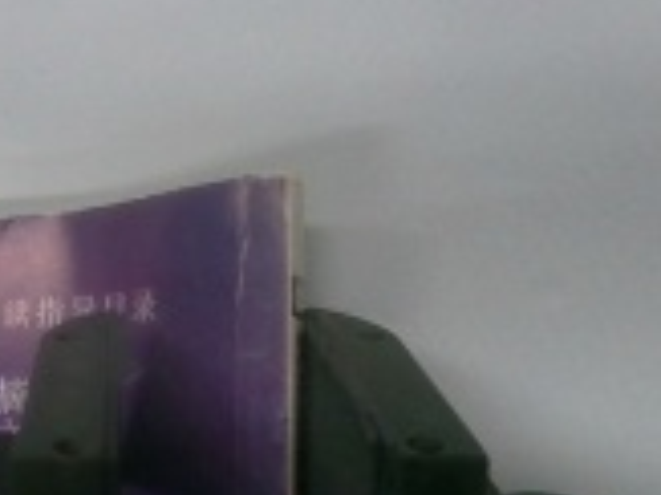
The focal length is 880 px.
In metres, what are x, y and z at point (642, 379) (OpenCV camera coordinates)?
(0.033, 0.015, 0.105)

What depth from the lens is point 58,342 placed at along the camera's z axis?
8.8 centimetres

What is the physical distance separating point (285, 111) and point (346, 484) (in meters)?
0.06

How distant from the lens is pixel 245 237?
0.09 m

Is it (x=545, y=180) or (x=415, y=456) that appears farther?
(x=545, y=180)

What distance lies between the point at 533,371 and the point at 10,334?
2.41 inches

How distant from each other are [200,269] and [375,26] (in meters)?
0.04

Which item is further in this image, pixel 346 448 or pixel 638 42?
pixel 638 42

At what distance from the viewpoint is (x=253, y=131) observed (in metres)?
0.12

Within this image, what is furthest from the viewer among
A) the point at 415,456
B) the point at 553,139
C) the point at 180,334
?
the point at 553,139

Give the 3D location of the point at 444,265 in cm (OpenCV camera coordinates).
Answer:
(1.3, 0.2, 11.2)

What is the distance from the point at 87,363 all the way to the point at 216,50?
5.7 centimetres

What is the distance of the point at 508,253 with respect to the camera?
11.1cm

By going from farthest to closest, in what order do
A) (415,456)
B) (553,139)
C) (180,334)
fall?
1. (553,139)
2. (180,334)
3. (415,456)

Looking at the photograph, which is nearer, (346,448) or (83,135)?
(346,448)

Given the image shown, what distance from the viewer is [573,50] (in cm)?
11.5

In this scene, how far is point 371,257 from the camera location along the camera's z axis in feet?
0.38

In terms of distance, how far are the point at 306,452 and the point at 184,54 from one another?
0.06 meters

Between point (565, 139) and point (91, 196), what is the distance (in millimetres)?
62

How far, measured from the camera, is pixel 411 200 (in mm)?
115

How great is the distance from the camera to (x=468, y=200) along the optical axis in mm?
114

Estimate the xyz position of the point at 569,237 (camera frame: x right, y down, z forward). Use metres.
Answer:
(0.026, -0.001, 0.110)

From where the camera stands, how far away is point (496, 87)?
4.55 inches
